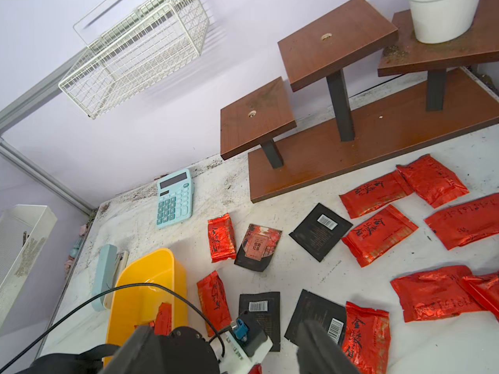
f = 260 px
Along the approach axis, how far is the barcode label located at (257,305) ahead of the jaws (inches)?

10.7

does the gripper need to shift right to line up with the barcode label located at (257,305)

Yes

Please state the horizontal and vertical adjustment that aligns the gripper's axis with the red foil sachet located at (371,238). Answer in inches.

right 9.3; down 6.8

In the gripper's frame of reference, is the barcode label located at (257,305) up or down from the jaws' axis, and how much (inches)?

down 11.8

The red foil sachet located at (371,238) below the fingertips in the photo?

No

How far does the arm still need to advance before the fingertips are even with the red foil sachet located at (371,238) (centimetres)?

28.7

